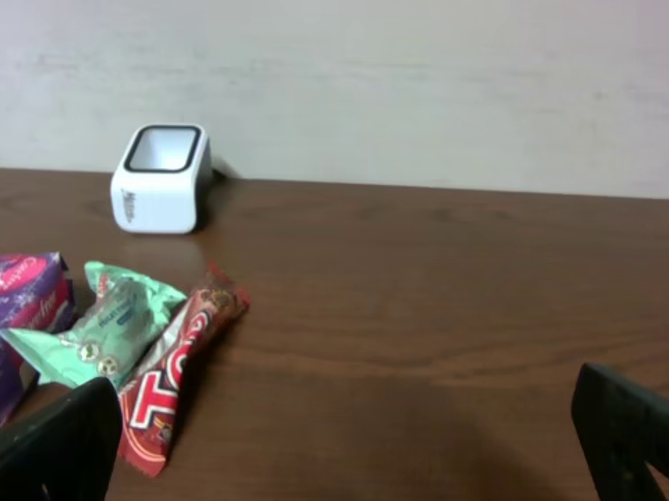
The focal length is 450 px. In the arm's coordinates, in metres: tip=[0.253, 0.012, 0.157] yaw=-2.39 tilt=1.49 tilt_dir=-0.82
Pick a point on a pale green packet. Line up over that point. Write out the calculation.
Pale green packet: at (96, 350)
Going straight down, the gripper lands: below the image
Offset right in the image: about -0.149 m
Offset up in the image: about 0.149 m
Image right, in the arm's axes = (cos(yaw), sin(yaw)) = (cos(-2.39), sin(-2.39)) = (-0.731, -0.683)
Image up, in the arm's axes = (-sin(yaw), cos(yaw)) = (0.683, -0.731)
Move = offset right * image right + offset up * image up = -0.149 * (-0.731, -0.683) + 0.149 * (0.683, -0.731) = (0.211, -0.007) m
New position = tip + move = (0.253, 0.012) + (0.211, -0.007) = (0.464, 0.005) m
Distance to move = sqrt(0.211^2 + (-0.007)^2) = 0.211 m
Lined up already (within 0.02 m)? 0.211 >= 0.02, so no
